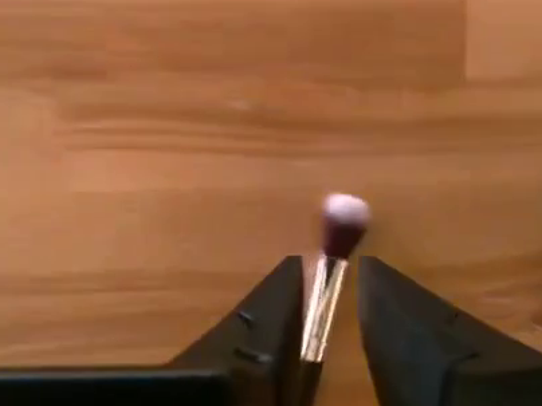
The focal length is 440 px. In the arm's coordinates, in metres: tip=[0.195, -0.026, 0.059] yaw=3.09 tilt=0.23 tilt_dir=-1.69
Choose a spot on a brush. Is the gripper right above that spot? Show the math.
Brush: pixel (330, 278)
Where the gripper would land: (318, 218)
Error right in the image ≈ 0.005 m
Error up in the image ≈ -0.026 m
Image right, in the arm's axes = (cos(yaw), sin(yaw)) = (cos(3.09), sin(3.09)) = (-0.999, 0.052)
Image up, in the arm's axes = (-sin(yaw), cos(yaw)) = (-0.052, -0.999)
Move = error right × image right + error up × image up = 0.005 × (-0.999, 0.052) + (-0.026) × (-0.052, -0.999) = (-0.004, 0.026) m
New position = tip + move = (0.195, -0.026) + (-0.004, 0.026) = (0.191, 0.000) m
Length of the move = √((-0.004)² + 0.026²) = 0.026 m
Lined up (within 0.02 m)? 0.026 ≥ 0.02, so no
